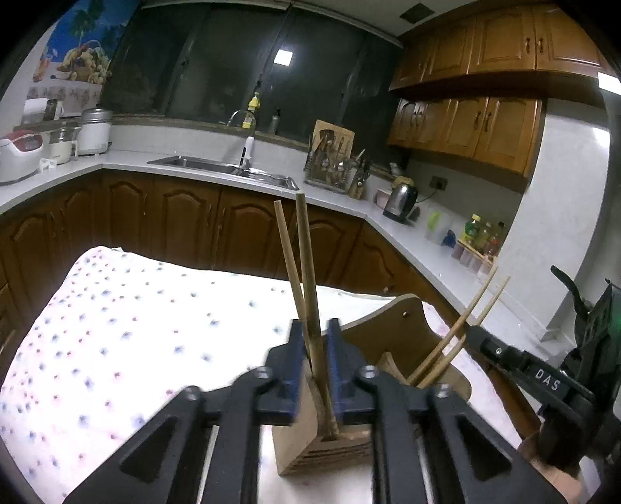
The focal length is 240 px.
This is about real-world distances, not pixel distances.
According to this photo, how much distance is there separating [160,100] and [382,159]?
183.8 cm

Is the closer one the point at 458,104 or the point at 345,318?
the point at 345,318

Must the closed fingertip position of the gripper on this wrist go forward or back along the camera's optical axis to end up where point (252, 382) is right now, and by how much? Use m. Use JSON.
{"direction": "back", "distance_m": 0.060}

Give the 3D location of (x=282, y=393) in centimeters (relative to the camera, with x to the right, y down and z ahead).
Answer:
(-1.0, 4.1, 6.9)

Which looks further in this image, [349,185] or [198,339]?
[349,185]

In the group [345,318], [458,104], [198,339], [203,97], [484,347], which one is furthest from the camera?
[203,97]

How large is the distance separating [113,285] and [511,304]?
3.628 ft

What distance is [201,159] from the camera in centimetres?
134.2

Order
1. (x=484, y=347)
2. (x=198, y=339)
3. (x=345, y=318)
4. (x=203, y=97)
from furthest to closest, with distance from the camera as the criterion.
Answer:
(x=203, y=97) > (x=345, y=318) > (x=198, y=339) > (x=484, y=347)

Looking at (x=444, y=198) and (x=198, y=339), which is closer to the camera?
(x=198, y=339)

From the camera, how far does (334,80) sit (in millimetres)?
1403

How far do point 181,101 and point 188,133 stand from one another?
1.151ft

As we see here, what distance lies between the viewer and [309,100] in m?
1.449

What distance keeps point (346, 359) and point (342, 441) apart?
7.4 cm

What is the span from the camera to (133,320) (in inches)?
9.99

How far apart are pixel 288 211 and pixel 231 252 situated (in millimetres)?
352

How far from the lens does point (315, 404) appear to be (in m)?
0.113

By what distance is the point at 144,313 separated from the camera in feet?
0.898

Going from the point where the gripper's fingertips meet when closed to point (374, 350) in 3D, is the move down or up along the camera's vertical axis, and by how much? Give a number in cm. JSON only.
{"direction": "down", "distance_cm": 2.8}

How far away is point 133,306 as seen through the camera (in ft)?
0.899

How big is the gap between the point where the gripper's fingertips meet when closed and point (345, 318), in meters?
0.299

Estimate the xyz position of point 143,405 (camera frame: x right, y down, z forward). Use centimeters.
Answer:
(-17.7, 14.4, 16.9)

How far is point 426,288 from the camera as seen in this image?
699 millimetres

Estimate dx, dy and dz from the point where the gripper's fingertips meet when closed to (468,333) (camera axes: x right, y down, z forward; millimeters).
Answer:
(134, 24, 41)

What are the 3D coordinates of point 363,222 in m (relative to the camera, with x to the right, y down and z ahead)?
(0.253, -0.226, 1.207)

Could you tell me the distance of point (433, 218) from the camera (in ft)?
3.644

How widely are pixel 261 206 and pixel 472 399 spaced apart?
41.85 inches
